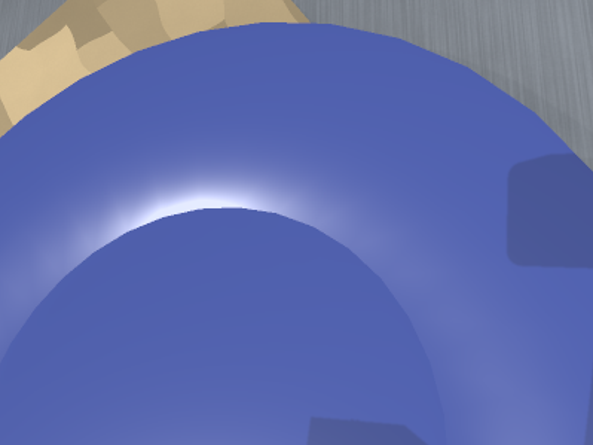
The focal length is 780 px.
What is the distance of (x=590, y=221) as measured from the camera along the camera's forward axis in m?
0.18

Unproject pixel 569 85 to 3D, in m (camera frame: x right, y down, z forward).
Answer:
(0.074, -0.037, 0.211)

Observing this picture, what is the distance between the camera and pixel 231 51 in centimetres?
24.7

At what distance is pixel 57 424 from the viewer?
23.6 cm

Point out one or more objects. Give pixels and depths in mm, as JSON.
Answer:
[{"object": "plate", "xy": [278, 354], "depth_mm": 213}]

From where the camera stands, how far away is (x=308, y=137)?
0.746 feet

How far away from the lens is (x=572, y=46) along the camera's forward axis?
215mm

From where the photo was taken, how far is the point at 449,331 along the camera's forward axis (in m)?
0.19

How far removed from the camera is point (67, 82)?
0.29m

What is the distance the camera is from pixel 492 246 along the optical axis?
0.19 metres
